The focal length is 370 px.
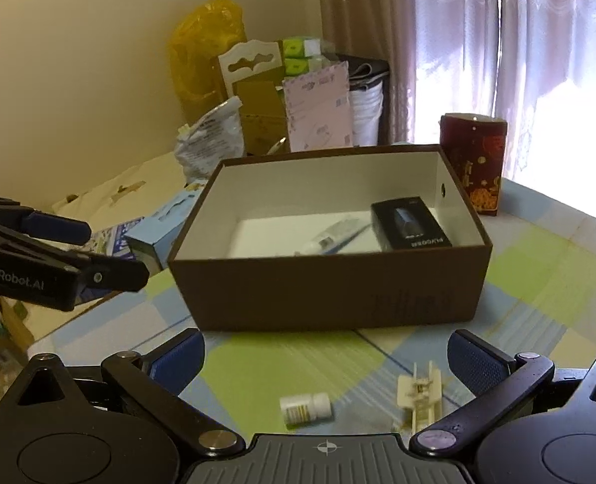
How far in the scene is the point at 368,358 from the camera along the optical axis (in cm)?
39.1

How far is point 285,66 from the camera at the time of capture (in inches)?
58.86

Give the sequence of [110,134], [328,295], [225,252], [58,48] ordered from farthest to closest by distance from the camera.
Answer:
[110,134]
[58,48]
[225,252]
[328,295]

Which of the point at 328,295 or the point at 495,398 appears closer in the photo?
the point at 495,398

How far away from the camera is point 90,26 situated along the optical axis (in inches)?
48.80

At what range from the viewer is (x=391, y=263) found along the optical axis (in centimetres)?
35.1

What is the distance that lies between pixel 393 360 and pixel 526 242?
295 mm

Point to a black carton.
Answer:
[409, 222]

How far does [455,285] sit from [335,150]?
10.96 inches

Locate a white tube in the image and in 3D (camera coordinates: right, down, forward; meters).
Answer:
[332,237], at (0.050, -0.006, 0.535)

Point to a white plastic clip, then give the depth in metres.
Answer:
(420, 388), 0.308 metres

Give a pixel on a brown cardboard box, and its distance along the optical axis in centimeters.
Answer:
[327, 291], 38.3 centimeters

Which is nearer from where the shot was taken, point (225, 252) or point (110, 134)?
point (225, 252)

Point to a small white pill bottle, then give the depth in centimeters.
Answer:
[305, 407], 32.7 centimeters

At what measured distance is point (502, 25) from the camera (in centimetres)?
108.4

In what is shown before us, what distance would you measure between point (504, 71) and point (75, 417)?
1.569 meters

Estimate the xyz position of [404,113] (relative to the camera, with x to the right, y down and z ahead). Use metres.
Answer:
(0.495, -0.605, 1.627)

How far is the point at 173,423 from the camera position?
63 millimetres

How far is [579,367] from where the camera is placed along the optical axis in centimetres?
31.2

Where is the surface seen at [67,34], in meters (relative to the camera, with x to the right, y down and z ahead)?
(-1.015, -0.883, 1.191)

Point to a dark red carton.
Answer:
[474, 162]

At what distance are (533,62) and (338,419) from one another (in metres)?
1.419

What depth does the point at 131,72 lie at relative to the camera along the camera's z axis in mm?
1460
